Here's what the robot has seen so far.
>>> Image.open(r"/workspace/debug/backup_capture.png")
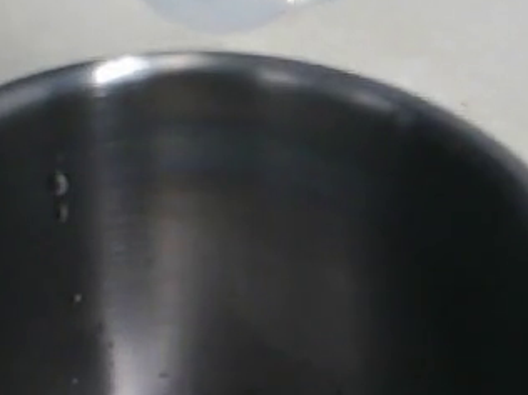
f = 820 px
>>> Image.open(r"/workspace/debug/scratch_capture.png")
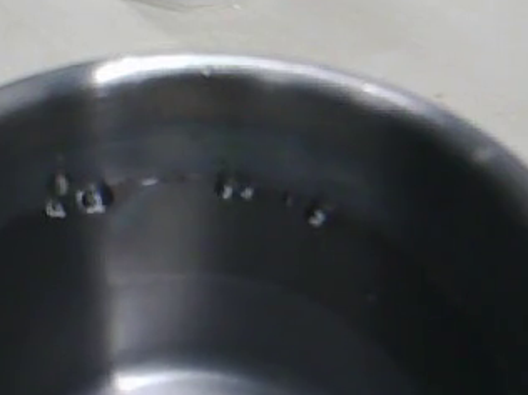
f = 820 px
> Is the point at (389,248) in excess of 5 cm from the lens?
yep
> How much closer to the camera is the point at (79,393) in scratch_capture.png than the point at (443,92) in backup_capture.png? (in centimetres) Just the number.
14.0
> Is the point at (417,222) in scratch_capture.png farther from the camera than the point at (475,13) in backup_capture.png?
nope
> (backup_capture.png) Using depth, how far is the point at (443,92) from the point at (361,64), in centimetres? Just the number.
2.8
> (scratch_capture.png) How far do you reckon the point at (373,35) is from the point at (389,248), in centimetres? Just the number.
18.6
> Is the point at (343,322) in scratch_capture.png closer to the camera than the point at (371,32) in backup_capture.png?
yep
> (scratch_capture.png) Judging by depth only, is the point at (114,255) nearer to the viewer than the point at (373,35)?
yep
